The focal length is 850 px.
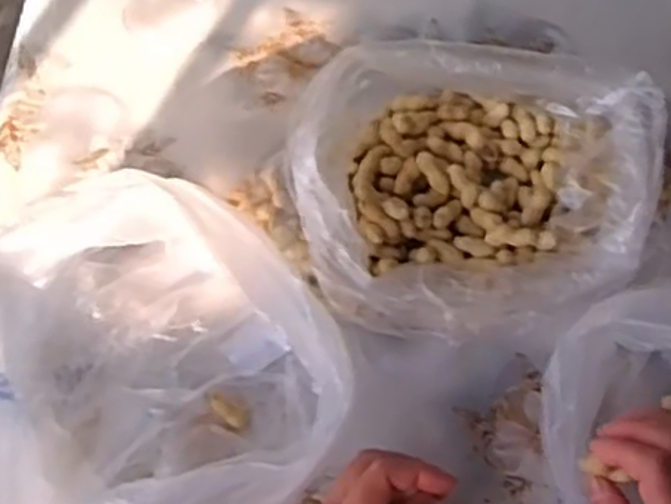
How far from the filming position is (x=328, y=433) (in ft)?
1.475

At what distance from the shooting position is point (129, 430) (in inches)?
19.52

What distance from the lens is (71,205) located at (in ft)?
1.718

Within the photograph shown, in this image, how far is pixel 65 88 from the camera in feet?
2.188

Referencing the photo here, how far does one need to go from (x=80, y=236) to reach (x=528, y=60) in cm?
28.8

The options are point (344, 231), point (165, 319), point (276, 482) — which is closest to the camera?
point (276, 482)

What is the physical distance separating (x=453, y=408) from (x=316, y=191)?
0.157 metres

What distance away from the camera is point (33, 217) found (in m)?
0.508

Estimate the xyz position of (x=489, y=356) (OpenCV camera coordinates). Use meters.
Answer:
(0.098, 0.067, 0.532)

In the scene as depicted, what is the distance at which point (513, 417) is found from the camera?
1.666ft

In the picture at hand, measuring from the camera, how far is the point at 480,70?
1.675ft

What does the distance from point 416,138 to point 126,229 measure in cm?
19.5

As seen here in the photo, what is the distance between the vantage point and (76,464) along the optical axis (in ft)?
1.640

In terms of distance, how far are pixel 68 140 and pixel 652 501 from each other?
46.8cm

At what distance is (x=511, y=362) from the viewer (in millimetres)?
528

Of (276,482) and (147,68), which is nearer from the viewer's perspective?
(276,482)

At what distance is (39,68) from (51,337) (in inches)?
8.80

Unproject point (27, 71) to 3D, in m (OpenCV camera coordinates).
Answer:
(-0.223, -0.129, 0.677)

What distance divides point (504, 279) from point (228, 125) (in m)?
0.245

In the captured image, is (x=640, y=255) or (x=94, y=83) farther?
(x=94, y=83)

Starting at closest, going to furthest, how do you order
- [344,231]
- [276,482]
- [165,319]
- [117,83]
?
[276,482], [344,231], [165,319], [117,83]

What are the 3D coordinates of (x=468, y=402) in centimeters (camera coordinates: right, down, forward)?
(8.3, 9.4, 52.2)

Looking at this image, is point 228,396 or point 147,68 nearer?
point 228,396
